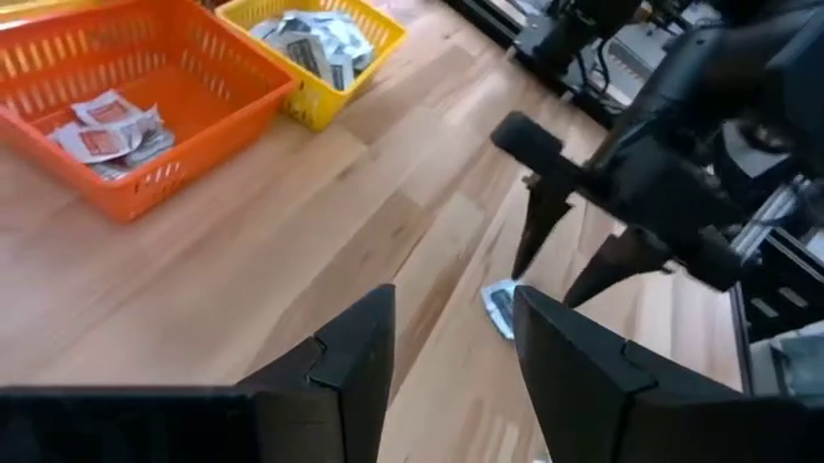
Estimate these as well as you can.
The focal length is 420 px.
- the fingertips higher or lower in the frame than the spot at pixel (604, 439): higher
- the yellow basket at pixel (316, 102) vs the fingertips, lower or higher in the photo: higher
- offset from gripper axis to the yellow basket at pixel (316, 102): 8.8 cm to the left, 4.2 cm up
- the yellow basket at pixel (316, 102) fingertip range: 26.5 cm
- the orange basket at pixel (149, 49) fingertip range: 31.9 cm
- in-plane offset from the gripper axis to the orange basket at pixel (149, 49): 20.4 cm to the left, 8.0 cm up
